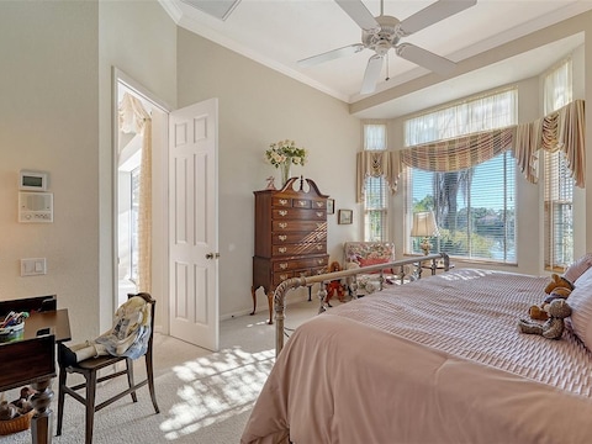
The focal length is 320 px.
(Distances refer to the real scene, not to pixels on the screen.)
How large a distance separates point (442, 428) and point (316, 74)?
4911mm

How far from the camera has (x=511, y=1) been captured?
3.00 meters

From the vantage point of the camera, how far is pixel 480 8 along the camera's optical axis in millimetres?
3109

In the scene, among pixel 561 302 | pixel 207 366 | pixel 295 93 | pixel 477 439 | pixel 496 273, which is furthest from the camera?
pixel 295 93

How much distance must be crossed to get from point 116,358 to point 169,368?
91cm

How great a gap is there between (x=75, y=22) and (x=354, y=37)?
2.75 meters

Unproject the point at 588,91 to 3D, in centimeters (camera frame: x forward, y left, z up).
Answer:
(285, -293, 130)

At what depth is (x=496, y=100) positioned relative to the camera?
4.19 meters

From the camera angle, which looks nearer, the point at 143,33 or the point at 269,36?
the point at 143,33

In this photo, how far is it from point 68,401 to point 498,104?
557cm

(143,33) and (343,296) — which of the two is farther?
(343,296)

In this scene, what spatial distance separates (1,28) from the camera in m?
2.23

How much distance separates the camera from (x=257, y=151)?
14.6 ft

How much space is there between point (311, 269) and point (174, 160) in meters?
2.16

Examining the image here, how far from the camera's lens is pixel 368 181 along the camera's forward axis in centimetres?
572

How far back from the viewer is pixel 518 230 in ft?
13.0

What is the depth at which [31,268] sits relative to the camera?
2.33 meters

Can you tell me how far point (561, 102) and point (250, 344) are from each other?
14.5 ft

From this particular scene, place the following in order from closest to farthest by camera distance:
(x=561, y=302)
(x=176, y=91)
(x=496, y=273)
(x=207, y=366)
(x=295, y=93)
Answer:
1. (x=561, y=302)
2. (x=496, y=273)
3. (x=207, y=366)
4. (x=176, y=91)
5. (x=295, y=93)

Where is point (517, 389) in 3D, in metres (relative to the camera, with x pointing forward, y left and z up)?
(0.79, -0.60, -0.45)

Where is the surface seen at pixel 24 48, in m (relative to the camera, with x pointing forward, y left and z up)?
(2.30, 1.76, 1.14)

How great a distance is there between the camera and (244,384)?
8.39 ft

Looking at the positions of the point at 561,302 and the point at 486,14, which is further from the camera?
the point at 486,14
